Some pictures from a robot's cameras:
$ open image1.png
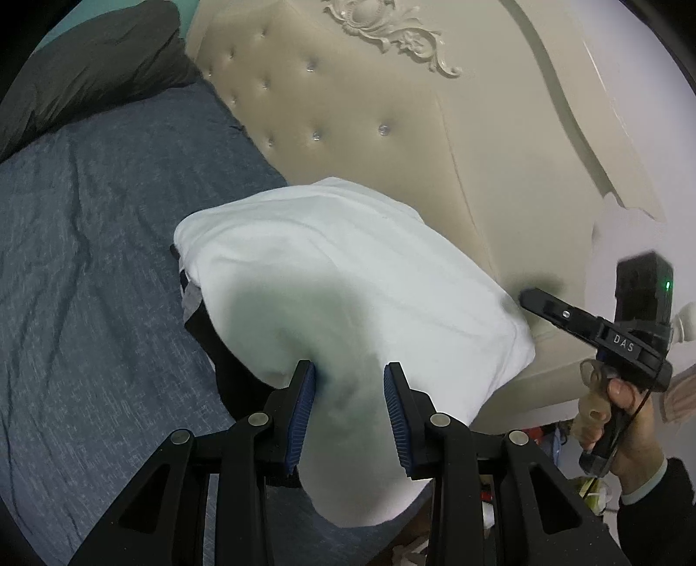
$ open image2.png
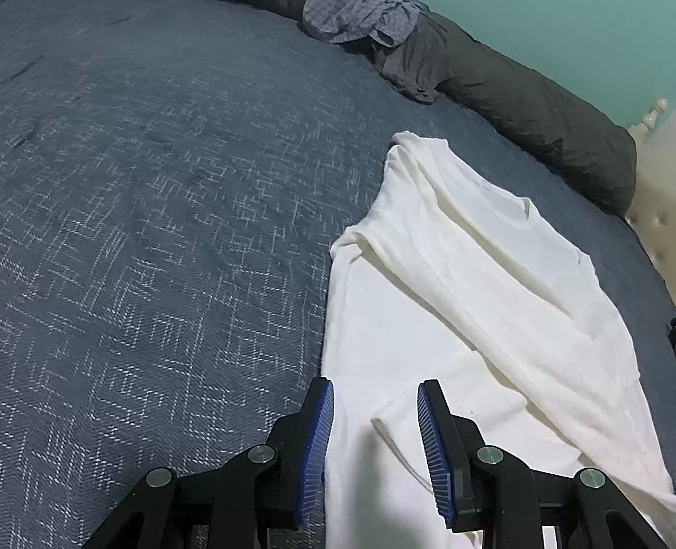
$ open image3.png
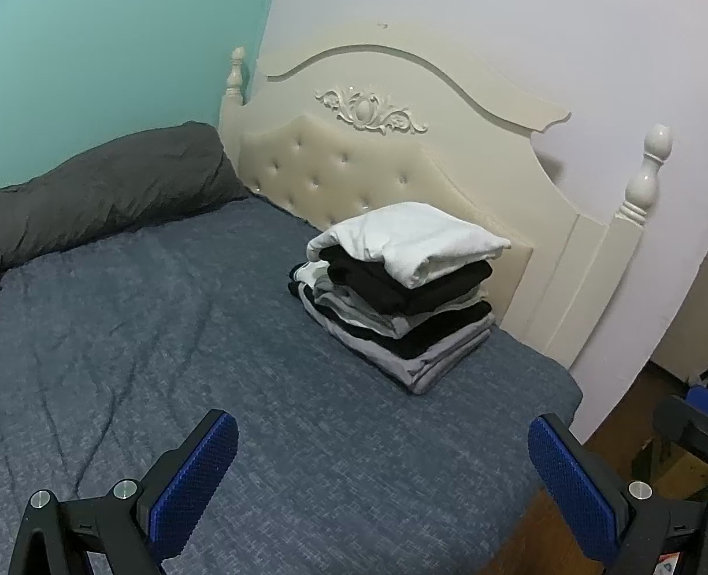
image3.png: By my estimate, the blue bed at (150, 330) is 0.622 m from the camera.
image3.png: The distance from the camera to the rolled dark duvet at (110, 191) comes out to 0.842 m.
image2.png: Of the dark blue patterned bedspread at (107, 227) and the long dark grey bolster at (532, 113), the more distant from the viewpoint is the long dark grey bolster.
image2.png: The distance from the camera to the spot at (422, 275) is 0.227 m.
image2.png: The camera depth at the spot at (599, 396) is 0.250 m.
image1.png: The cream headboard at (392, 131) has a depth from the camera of 0.335 m.
